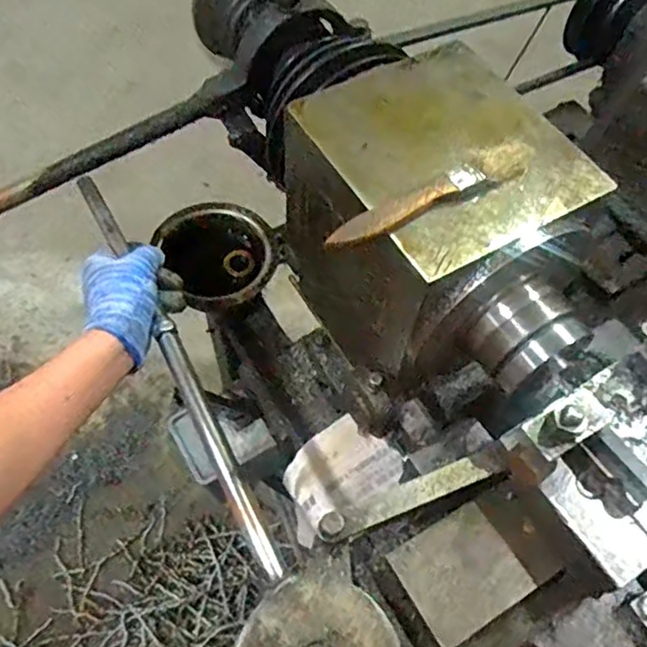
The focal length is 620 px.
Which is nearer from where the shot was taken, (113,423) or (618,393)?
(618,393)

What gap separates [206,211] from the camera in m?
0.680

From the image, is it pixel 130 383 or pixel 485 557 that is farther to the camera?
pixel 130 383

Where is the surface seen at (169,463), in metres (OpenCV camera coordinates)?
(-0.340, 0.309, 1.359)

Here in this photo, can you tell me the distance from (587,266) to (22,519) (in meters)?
1.182

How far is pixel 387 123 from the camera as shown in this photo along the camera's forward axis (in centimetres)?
42.4

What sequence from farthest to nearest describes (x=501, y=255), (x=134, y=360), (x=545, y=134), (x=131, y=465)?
1. (x=131, y=465)
2. (x=134, y=360)
3. (x=545, y=134)
4. (x=501, y=255)

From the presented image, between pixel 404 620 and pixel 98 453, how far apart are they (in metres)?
1.105

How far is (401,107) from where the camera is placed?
428 mm

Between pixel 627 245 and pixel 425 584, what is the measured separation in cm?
42.1

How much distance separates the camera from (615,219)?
613 mm

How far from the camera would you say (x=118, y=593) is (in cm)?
119.3

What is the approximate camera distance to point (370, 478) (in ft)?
1.907

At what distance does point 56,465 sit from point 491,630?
1141 mm

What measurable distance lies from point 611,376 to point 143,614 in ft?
3.421

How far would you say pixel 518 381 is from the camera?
40.7cm

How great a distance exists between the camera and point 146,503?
132.2cm

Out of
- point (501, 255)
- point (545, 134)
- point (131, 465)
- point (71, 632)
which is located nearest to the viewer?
point (501, 255)

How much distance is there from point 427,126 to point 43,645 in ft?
3.903

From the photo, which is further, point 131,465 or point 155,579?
point 131,465

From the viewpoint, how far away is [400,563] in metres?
0.405

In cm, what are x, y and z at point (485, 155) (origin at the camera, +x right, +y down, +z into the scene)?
(10.4, -10.8, 39.3)

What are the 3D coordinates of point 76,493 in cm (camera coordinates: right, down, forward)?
(-52.2, 36.0, 130.3)
